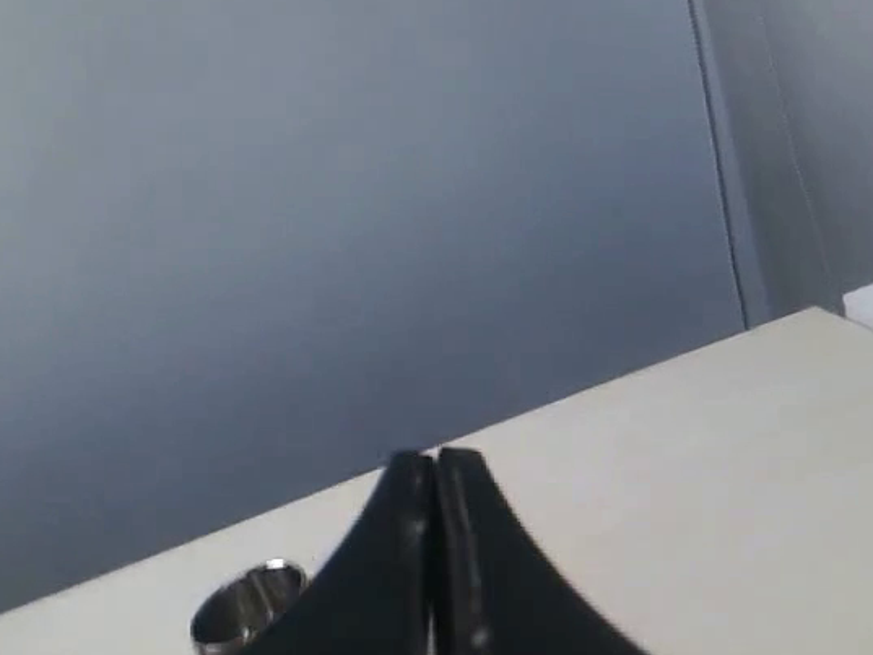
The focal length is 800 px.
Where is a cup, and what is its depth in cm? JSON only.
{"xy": [249, 607], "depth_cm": 47.2}
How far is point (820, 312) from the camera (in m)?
0.705
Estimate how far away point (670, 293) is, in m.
1.006
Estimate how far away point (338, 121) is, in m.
0.847
